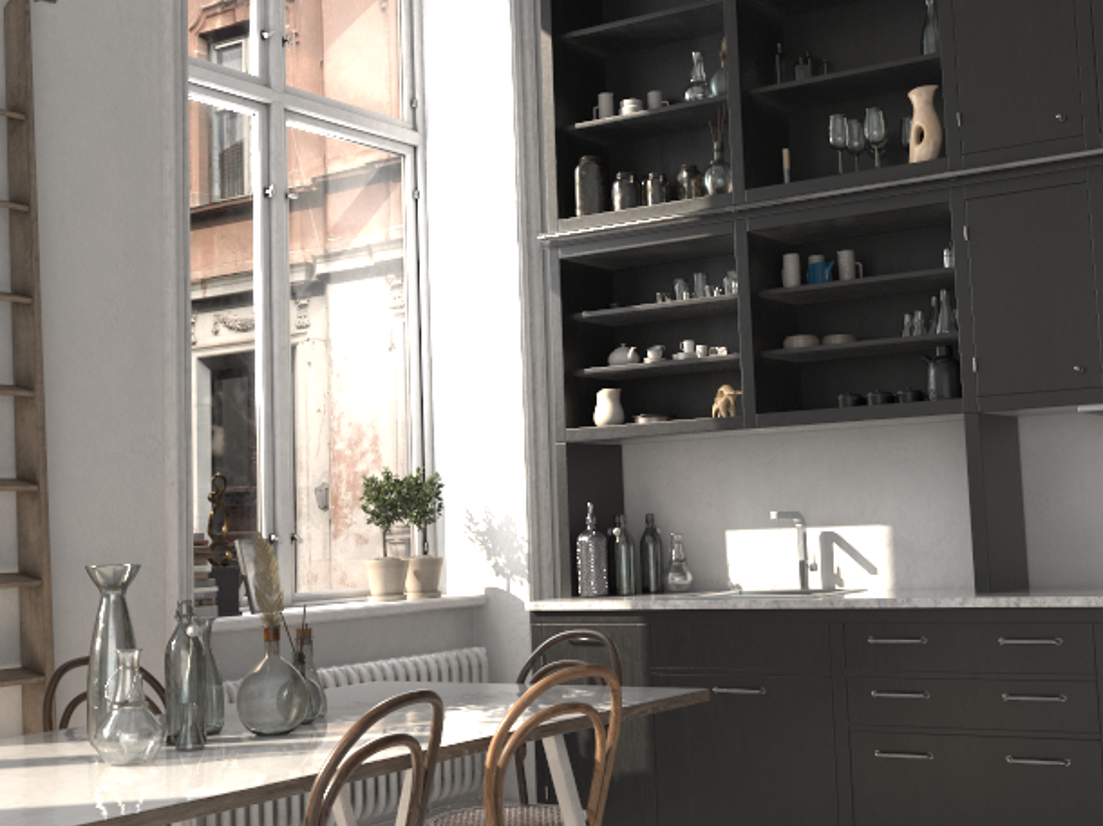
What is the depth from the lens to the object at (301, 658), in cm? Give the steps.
Opposite edges: (303, 608), (324, 715)
Real size parallel to the image plane ≈ 25.4 cm
Size in pixels = √((324 - 303)² + (715 - 608)²) = 109 px
Focal length ≈ 1600 px
Depth = focal length · real size / size in pixels = 1600 · 25.4 / 109 = 372.8 cm
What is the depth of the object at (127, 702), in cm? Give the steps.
Opposite edges: (117, 650), (140, 762)
Real size parallel to the image plane ≈ 22.5 cm
Size in pixels = √((140 - 117)² + (762 - 650)²) = 114 px
Depth = focal length · real size / size in pixels = 1600 · 22.5 / 114 = 315.8 cm
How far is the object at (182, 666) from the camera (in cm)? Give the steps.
Opposite edges: (186, 601), (188, 749)
Real size parallel to the image plane ≈ 31.6 cm
Size in pixels = √((188 - 186)² + (749 - 601)²) = 148 px
Depth = focal length · real size / size in pixels = 1600 · 31.6 / 148 = 341.6 cm
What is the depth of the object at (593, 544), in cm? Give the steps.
Opposite edges: (591, 504), (593, 596)
Real size parallel to the image plane ≈ 34.7 cm
Size in pixels = √((593 - 591)² + (596 - 504)²) = 92 px
Depth = focal length · real size / size in pixels = 1600 · 34.7 / 92 = 603.5 cm
